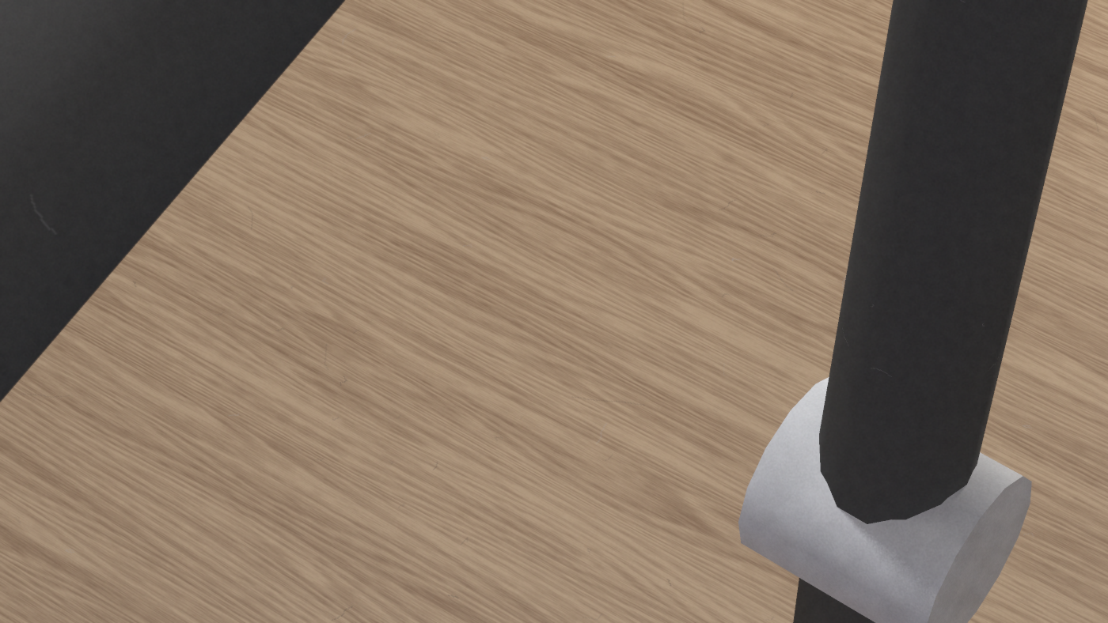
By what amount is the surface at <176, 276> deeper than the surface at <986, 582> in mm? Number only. 281
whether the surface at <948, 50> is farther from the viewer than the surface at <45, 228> yes
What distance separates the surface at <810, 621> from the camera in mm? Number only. 831
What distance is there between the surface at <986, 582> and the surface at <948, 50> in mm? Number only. 231
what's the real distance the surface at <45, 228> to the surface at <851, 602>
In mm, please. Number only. 501
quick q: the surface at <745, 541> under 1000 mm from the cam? yes
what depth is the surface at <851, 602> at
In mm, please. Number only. 796
